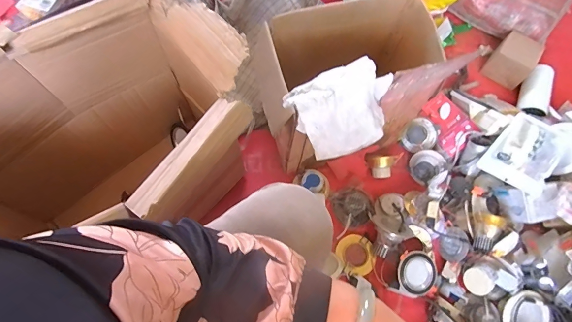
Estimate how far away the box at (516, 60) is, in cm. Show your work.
Endpoints: (529, 37), (498, 83)
True size ≈ 17.5 cm
Size in the image = √((529 − 498)² + (83 − 37)²) = 55 px
Focal length ≈ 340 px
Distance = focal length × true size ÷ size in the image = 340 × 17.5 ÷ 55 = 108.2 cm
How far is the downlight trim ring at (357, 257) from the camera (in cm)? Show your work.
Endpoints: (355, 233), (355, 274)
True size ≈ 10.1 cm
Size in the image = 274 − 233 = 41 px
Distance = focal length × true size ÷ size in the image = 340 × 10.1 ÷ 41 = 83.8 cm
